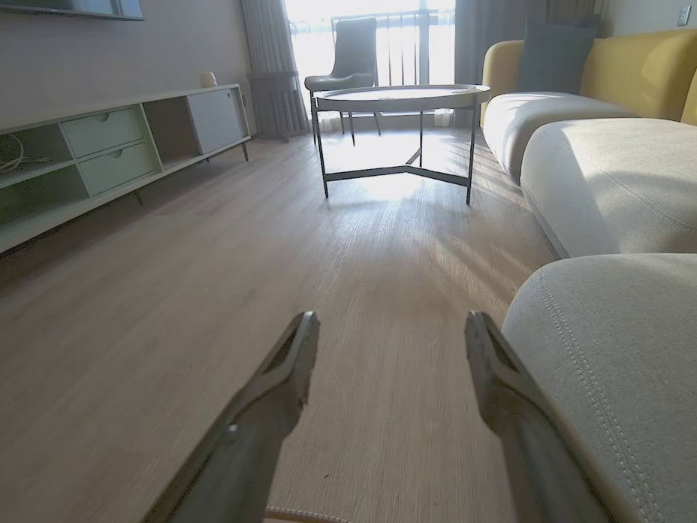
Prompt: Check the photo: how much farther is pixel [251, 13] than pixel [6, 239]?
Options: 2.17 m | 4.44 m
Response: 2.17 m

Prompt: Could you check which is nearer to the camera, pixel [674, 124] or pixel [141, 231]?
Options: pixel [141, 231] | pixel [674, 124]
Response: pixel [674, 124]

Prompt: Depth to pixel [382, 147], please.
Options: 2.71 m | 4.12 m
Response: 2.71 m

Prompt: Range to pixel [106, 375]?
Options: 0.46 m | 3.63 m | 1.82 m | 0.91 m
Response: 0.91 m

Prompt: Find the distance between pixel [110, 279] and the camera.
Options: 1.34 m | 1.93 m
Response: 1.34 m

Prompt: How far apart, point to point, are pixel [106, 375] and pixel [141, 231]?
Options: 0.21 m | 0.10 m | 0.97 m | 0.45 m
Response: 0.97 m

